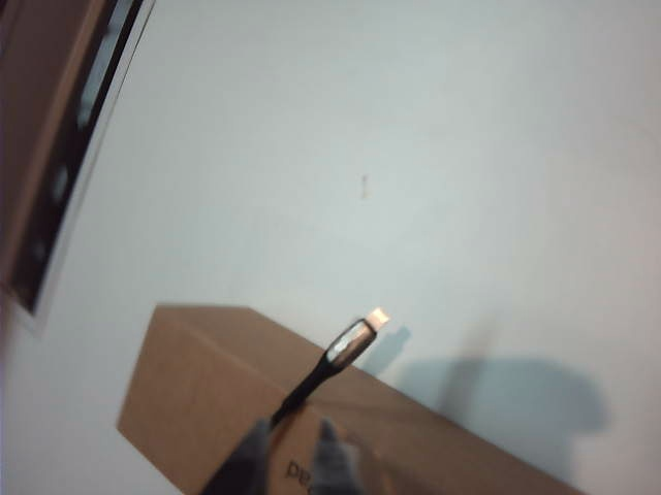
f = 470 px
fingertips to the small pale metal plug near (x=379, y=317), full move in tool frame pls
Right 2.4 centimeters, down 3.2 centimeters, forward 8.2 centimeters
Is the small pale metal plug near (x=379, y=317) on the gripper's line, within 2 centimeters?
Nope
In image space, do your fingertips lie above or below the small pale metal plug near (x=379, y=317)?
Below
